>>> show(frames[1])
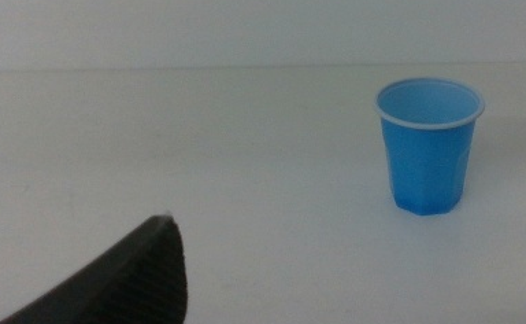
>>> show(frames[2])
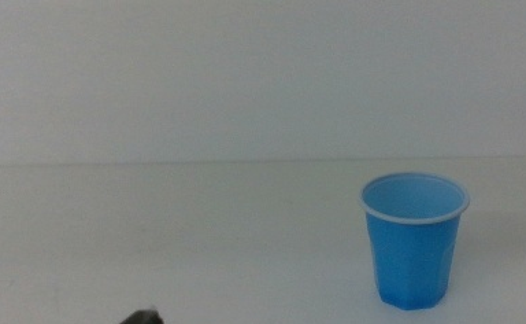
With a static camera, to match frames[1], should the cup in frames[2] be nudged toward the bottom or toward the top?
Toward the top.
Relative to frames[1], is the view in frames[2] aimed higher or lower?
Higher.
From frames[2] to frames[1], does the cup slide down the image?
No.
